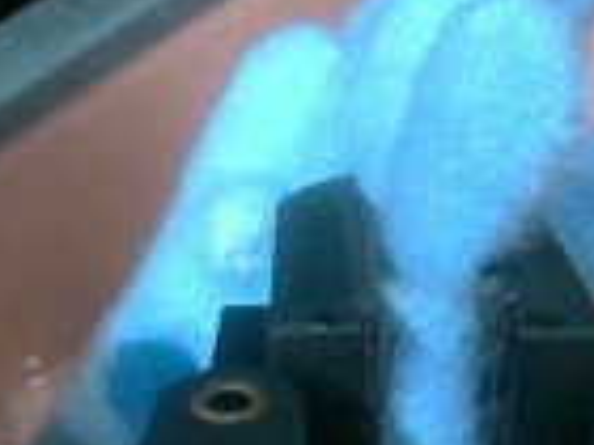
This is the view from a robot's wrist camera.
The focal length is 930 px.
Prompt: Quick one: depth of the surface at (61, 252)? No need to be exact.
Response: 25 centimeters.

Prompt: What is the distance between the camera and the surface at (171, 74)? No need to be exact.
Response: 23 centimeters.

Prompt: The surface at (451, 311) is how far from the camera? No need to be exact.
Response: 8 centimeters.

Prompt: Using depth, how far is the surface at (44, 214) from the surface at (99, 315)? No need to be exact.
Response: 4 centimeters.

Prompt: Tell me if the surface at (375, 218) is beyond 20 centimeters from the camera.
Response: No.

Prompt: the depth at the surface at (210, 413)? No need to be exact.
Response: 7 centimeters.

